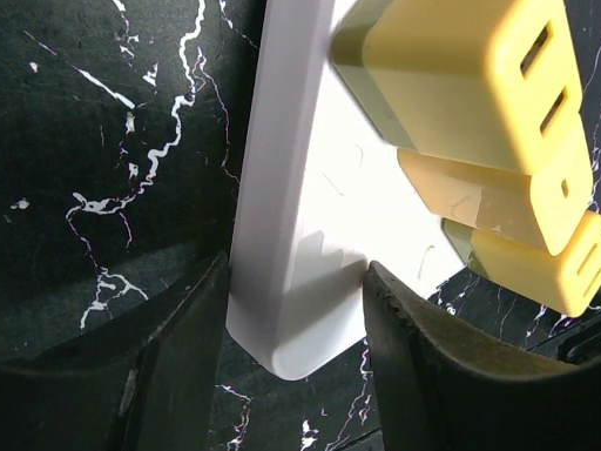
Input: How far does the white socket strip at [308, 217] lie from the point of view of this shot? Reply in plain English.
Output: The camera is 12.6 cm from the white socket strip at [308, 217].
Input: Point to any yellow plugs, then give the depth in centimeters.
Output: [460, 53], 8.4 cm
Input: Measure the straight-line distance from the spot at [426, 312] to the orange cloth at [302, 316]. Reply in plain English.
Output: There isn't an orange cloth in this view.
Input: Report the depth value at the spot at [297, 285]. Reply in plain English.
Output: I'd say 13.4 cm.
